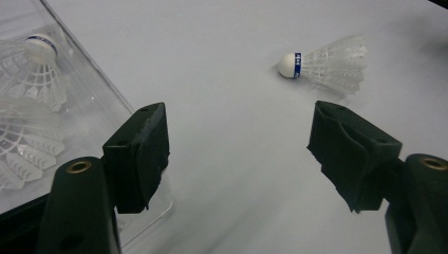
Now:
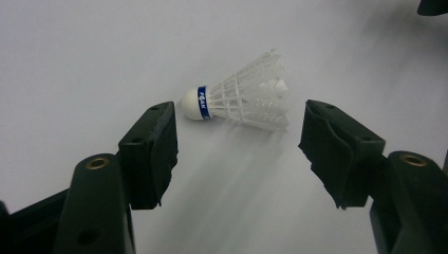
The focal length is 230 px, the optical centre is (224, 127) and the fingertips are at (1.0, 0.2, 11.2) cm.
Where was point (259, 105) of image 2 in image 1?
[339, 74]
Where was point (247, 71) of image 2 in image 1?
[334, 49]
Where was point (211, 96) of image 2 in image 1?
[303, 62]
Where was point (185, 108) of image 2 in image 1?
[282, 66]
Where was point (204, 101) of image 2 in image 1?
[299, 62]
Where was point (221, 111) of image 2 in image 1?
[308, 74]
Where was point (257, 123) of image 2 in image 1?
[334, 86]
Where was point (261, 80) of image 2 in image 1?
[346, 56]
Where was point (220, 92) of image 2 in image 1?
[310, 60]
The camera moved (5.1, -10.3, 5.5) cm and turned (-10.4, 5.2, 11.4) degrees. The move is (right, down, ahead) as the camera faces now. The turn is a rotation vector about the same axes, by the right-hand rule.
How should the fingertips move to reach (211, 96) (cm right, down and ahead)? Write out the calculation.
Match in image 1: (303, 62)
Lens distortion: small
Corrected for the turn = (303, 62) rotated by (10.4, -5.2, -11.4) degrees = (266, 3)
Shift in y = 3 − 96 = -93 px
Pixels from centre = 3 − 127 = -124 px
Depth = (focal length × move down − pixels from centre × move ahead) ÷ shift = (230 × (-10.3) − (-124) × 5.5) ÷ (-93) = (-2369 − (-682)) ÷ (-93) = -1687 ÷ (-93) = 18.1 cm
Right of the camera = (x − centre x) × depth ÷ focal length = (211 − 224) × 18.1 ÷ 230 = -1.0 cm
Down from the camera = (y − centre y) × depth ÷ focal length = (96 − 127) × 18.1 ÷ 230 = -2.4 cm
From the fingertips = (right, down, depth) − fingertips = (-1.0, -2.4, 18.1) − (1.0, 0.2, 11.2) = (-2.0, -2.6, 6.9) cm
Would the fingertips close on that exact spot? no
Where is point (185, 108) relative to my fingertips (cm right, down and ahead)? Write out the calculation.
Match in image 1: (282, 66)
Lens distortion: small
Corrected for the turn = (282, 66) rotated by (10.4, -5.2, -11.4) degrees = (246, 11)
Shift in y = 11 − 108 = -97 px
Pixels from centre = 11 − 127 = -116 px
Depth = (focal length × move down − pixels from centre × move ahead) ÷ shift = (230 × (-10.3) − (-116) × 5.5) ÷ (-97) = (-2369 − (-638)) ÷ (-97) = -1731 ÷ (-97) = 17.8 cm
Right of the camera = (x − centre x) × depth ÷ focal length = (185 − 224) × 17.8 ÷ 230 = -3.0 cm
Down from the camera = (y − centre y) × depth ÷ focal length = (108 − 127) × 17.8 ÷ 230 = -1.5 cm
From the fingertips = (right, down, depth) − fingertips = (-3.0, -1.5, 17.8) − (1.0, 0.2, 11.2) = (-4.0, -1.7, 6.6) cm
Would the fingertips close on that exact spot? no
